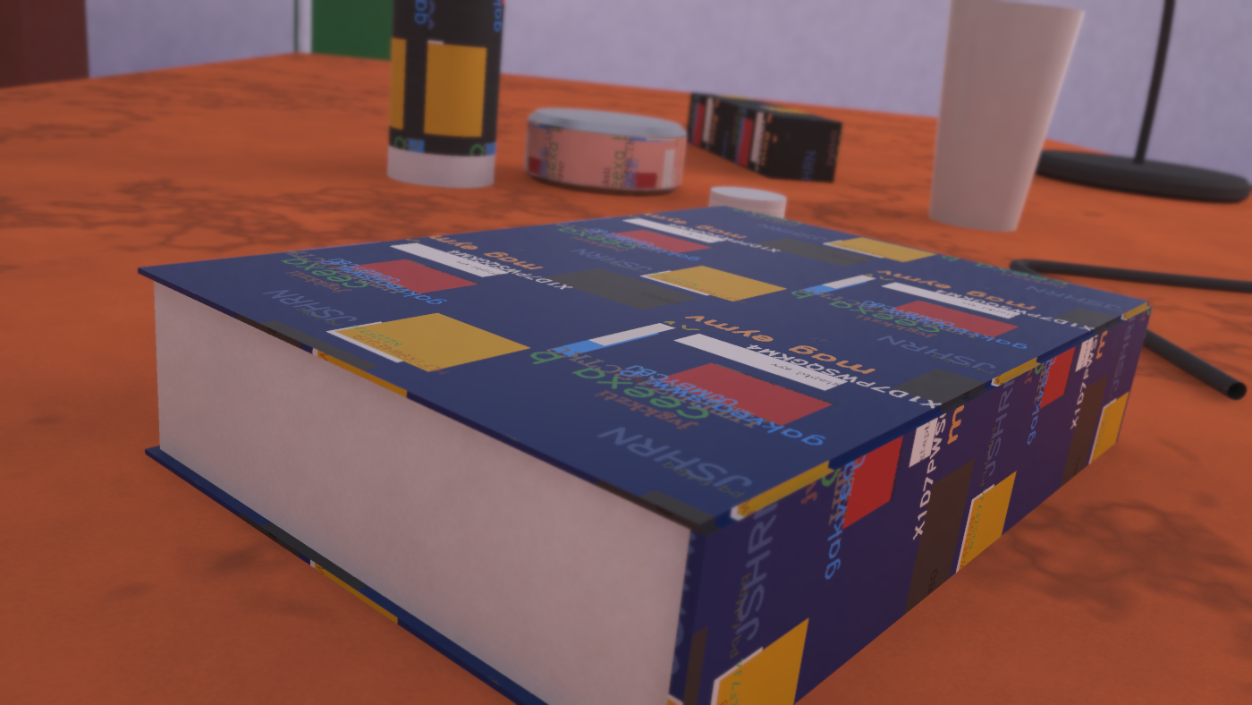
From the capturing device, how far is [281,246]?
1.134 feet

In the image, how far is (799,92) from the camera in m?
3.616

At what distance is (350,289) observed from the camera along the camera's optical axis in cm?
17.5

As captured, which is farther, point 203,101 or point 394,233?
point 203,101

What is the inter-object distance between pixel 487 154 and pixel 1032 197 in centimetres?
39.7

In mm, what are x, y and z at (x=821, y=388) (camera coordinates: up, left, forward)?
(-5, -28, 150)

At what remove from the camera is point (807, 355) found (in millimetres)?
166

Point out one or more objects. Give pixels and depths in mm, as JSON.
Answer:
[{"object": "can", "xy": [604, 152], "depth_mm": 511}, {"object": "box", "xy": [765, 137], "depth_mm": 656}]

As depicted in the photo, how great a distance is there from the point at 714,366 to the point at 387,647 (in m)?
0.061

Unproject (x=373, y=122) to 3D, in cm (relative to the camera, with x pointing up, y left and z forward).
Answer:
(16.2, 17.8, 72.6)

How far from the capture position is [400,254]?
203mm

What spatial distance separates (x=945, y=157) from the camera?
0.540 m

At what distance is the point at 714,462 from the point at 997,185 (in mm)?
458

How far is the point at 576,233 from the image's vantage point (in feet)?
0.791

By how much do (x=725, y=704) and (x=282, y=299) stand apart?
0.312 feet

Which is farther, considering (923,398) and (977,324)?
(977,324)

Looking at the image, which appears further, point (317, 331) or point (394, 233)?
point (394, 233)

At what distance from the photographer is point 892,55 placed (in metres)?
3.711
